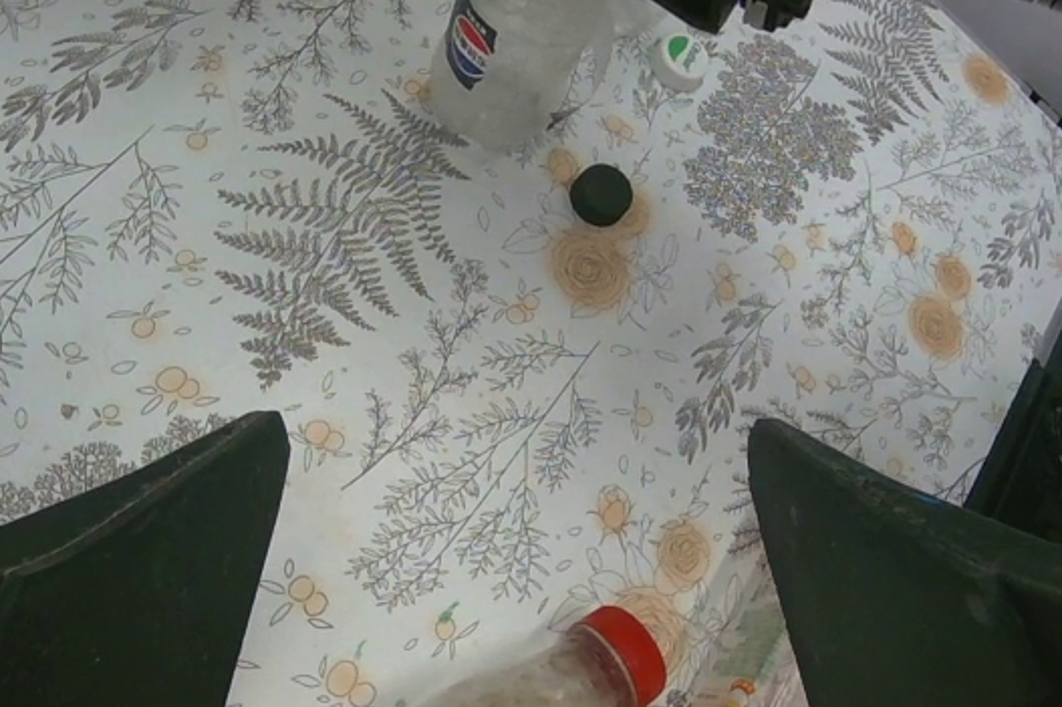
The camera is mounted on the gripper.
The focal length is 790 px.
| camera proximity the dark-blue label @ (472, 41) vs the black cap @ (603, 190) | The dark-blue label. |
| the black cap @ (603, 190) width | 29 millimetres. |
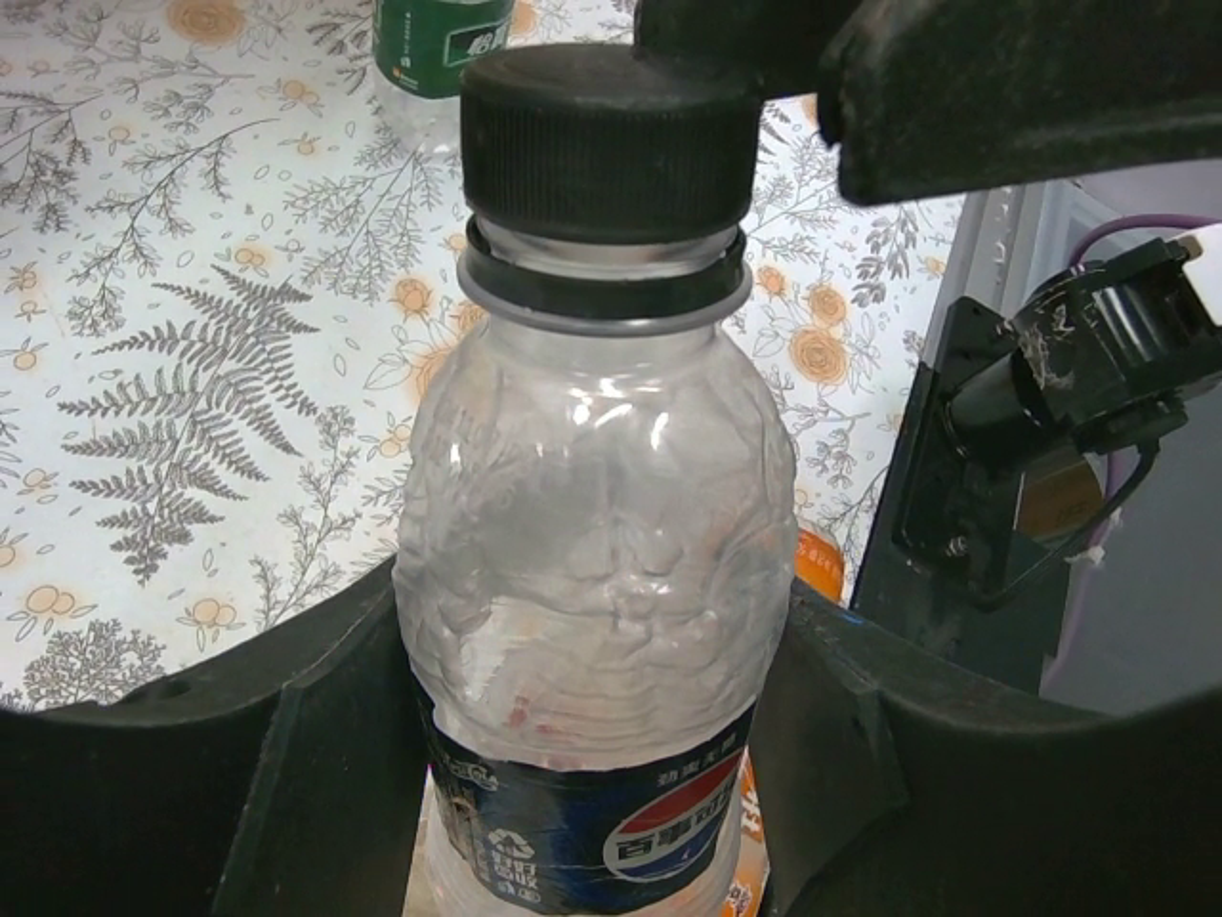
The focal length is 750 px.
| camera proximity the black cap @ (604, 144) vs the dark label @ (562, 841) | The black cap. |
